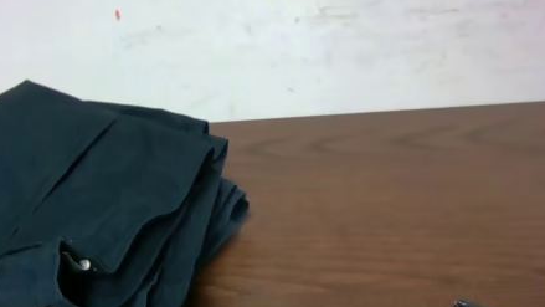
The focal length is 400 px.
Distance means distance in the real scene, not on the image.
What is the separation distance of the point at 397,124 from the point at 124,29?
397 millimetres

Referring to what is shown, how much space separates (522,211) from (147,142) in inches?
14.00

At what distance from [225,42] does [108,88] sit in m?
0.184

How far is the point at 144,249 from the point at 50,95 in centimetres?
21.5

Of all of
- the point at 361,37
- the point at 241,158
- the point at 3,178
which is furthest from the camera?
the point at 361,37

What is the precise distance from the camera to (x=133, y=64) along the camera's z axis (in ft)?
1.862

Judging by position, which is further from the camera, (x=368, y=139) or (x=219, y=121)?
(x=219, y=121)

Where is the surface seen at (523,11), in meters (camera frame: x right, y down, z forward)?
(0.330, -0.186, 0.557)

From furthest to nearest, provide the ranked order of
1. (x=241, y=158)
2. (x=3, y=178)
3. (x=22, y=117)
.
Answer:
(x=241, y=158) → (x=22, y=117) → (x=3, y=178)

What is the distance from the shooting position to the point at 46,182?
0.294 m

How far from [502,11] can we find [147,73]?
0.488 m

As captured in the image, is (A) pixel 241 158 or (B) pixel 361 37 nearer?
(A) pixel 241 158

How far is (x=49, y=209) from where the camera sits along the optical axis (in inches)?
10.79

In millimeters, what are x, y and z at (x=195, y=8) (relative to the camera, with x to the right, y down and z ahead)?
(-102, -190, 538)

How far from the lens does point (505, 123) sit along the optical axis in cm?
56.1

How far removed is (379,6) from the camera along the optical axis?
54.8cm

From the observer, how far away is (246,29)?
0.554 metres

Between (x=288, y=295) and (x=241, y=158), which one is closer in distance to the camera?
(x=288, y=295)

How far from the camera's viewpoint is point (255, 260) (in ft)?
1.154

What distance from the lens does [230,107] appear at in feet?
1.989

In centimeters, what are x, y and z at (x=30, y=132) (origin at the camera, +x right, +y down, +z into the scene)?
(-20.5, -1.8, 33.2)

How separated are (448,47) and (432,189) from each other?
0.797 feet

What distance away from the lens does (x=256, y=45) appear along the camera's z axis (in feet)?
1.852
